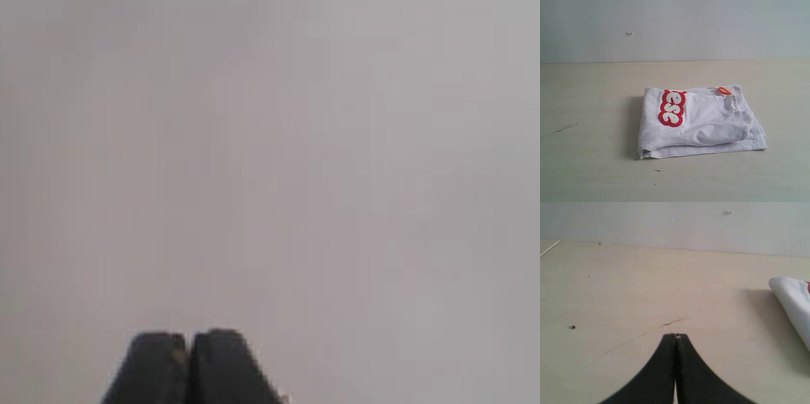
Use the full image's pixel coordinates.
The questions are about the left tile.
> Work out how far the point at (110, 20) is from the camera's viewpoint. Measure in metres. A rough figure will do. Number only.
0.91
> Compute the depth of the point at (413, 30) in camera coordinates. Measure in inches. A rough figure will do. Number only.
30
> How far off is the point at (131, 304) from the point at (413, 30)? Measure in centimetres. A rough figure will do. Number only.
41
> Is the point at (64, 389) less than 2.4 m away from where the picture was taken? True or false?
true
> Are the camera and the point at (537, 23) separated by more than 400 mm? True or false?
true
